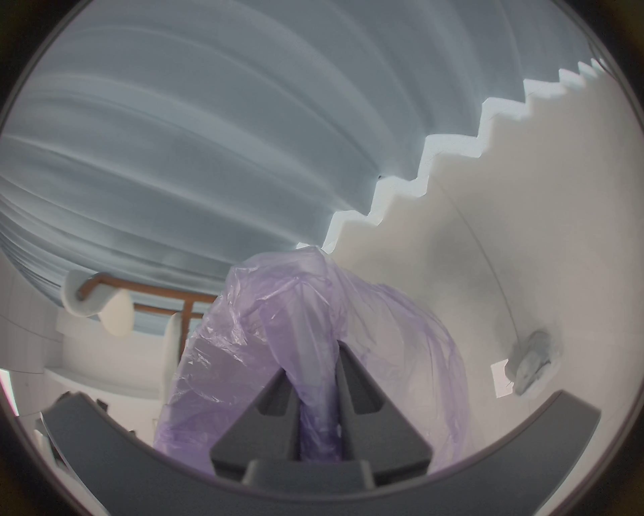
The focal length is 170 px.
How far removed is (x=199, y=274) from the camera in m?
0.626

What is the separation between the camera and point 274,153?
0.302m

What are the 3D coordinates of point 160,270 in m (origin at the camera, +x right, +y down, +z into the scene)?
(-0.628, 0.044, 0.527)

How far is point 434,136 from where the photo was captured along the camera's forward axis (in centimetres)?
37.4

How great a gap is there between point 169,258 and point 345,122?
2.306 feet

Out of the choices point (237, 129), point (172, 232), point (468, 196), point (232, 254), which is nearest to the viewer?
point (237, 129)

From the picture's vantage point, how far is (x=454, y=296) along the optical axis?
307mm

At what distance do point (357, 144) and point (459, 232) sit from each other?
12.56 inches

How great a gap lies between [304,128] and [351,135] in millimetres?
117

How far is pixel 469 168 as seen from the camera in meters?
0.317

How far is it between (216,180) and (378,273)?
46.7 cm

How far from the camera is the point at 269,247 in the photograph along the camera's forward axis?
622 millimetres

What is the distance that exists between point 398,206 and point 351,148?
204mm

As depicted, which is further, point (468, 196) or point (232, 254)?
point (232, 254)

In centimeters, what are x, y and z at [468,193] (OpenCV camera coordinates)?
(34.6, -15.3, 31.8)

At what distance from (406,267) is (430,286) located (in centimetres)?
7.6

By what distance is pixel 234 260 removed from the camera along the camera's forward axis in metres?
0.557

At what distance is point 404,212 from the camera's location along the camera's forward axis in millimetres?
441

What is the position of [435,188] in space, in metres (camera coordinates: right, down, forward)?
(0.298, -0.183, 0.383)

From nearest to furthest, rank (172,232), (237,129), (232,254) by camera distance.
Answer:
(237,129) → (172,232) → (232,254)

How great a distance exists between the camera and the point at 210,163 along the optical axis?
319 millimetres

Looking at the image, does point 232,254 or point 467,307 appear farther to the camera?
point 232,254
